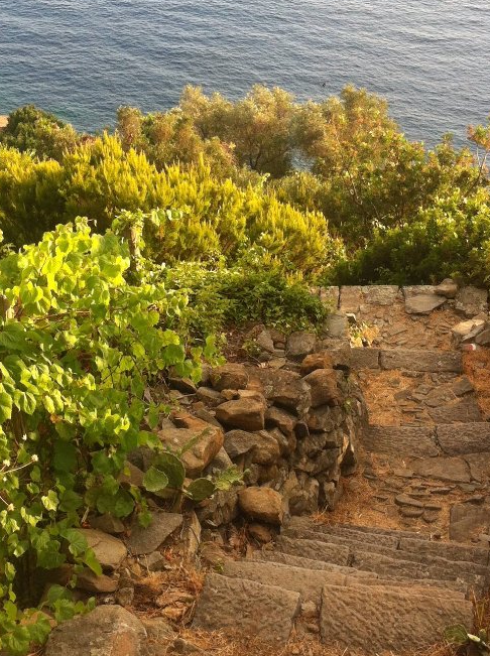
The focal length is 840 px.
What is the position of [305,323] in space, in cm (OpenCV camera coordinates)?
(56, -4, 773)

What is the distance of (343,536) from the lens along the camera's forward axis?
5277 millimetres

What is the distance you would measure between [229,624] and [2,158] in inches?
485

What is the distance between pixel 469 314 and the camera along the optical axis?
9.67 m

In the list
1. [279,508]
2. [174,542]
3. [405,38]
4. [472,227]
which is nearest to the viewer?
[174,542]

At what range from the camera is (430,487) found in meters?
6.63

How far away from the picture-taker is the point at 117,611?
3397mm

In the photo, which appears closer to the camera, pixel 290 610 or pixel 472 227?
pixel 290 610

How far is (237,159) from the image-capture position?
38290 mm

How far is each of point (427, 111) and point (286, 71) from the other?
488 inches

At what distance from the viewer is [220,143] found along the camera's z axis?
33.9m

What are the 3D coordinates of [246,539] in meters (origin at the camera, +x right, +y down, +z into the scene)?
(0.01, 1.20, 4.81)

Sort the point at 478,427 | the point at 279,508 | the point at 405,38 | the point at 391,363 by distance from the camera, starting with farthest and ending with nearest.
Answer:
the point at 405,38 > the point at 391,363 > the point at 478,427 > the point at 279,508

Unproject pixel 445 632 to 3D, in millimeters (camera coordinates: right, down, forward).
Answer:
(844, 1285, 3621)

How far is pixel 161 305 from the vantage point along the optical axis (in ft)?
14.2

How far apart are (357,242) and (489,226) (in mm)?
3452

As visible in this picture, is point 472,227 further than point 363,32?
No

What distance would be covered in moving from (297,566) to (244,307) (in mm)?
3653

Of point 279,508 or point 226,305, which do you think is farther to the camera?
point 226,305

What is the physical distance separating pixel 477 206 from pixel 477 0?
64.1 metres

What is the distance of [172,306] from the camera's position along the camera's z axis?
448 centimetres

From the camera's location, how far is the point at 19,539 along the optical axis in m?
3.52

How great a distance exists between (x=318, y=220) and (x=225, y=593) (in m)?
9.09
